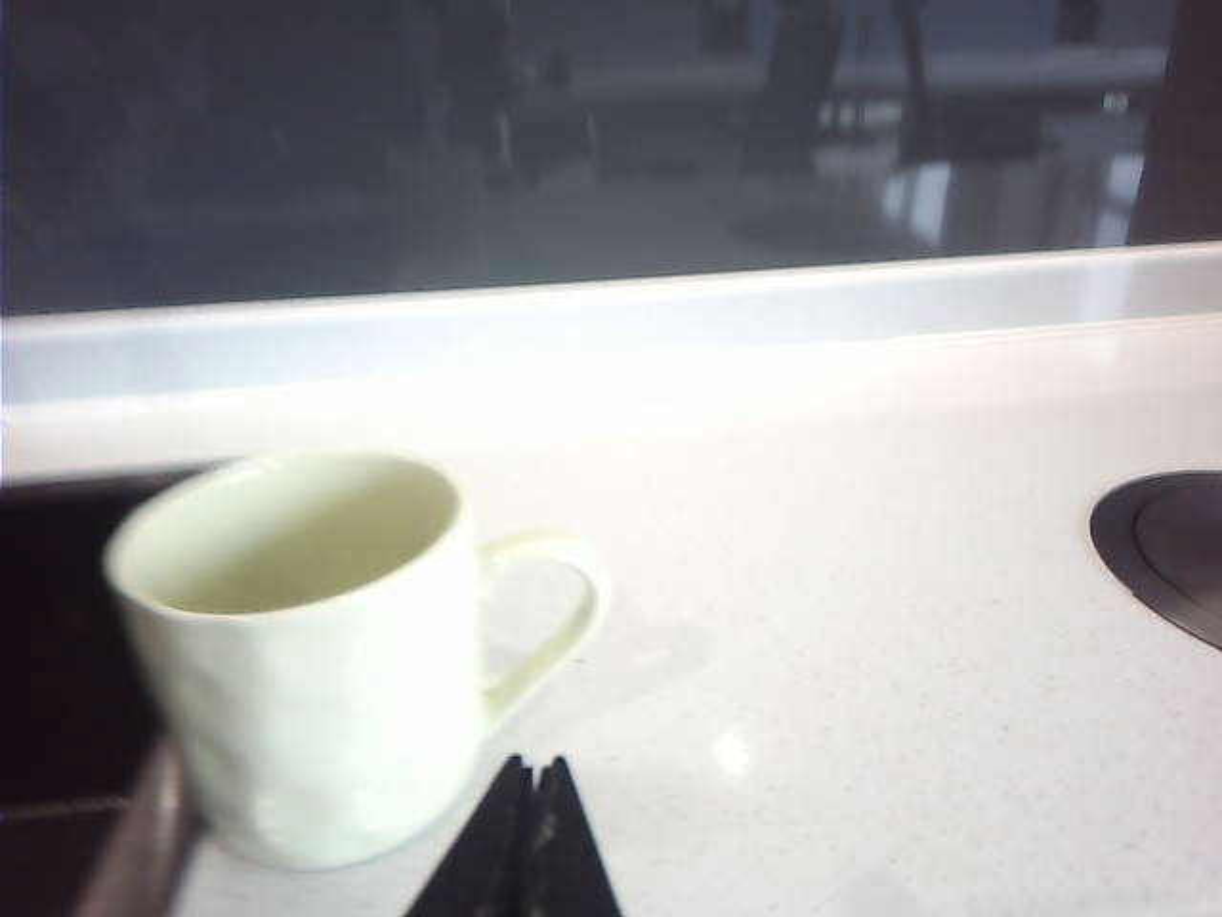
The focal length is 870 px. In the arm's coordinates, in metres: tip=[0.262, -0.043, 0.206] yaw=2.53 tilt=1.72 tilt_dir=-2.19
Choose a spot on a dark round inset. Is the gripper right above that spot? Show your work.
Dark round inset: pixel (1169, 545)
Where the gripper would land: below the image
Error right in the image: about 0.239 m
Error up in the image: about 0.263 m
Image right, in the arm's axes = (cos(yaw), sin(yaw)) = (cos(2.53), sin(2.53)) = (-0.819, 0.574)
Image up, in the arm's axes = (-sin(yaw), cos(yaw)) = (-0.574, -0.819)
Move = error right * image right + error up * image up = 0.239 * (-0.819, 0.574) + 0.263 * (-0.574, -0.819) = (-0.347, -0.078) m
New position = tip + move = (0.262, -0.043) + (-0.347, -0.078) = (-0.085, -0.121) m
Length of the move = sqrt((-0.347)^2 + (-0.078)^2) = 0.356 m
Lined up (within 0.02 m)? 0.356 >= 0.02, so no
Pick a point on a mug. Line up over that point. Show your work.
Mug: pixel (316, 652)
Where the gripper would land: below the image
Error right in the image: about -0.067 m
Error up in the image: about 0.099 m
Image right, in the arm's axes = (cos(yaw), sin(yaw)) = (cos(2.53), sin(2.53)) = (-0.819, 0.574)
Image up, in the arm's axes = (-sin(yaw), cos(yaw)) = (-0.574, -0.819)
Move = error right * image right + error up * image up = -0.067 * (-0.819, 0.574) + 0.099 * (-0.574, -0.819) = (-0.002, -0.120) m
New position = tip + move = (0.262, -0.043) + (-0.002, -0.120) = (0.260, -0.163) m
Length of the move = sqrt((-0.002)^2 + (-0.120)^2) = 0.120 m
Already lined up (within 0.02 m)? 0.120 >= 0.02, so no
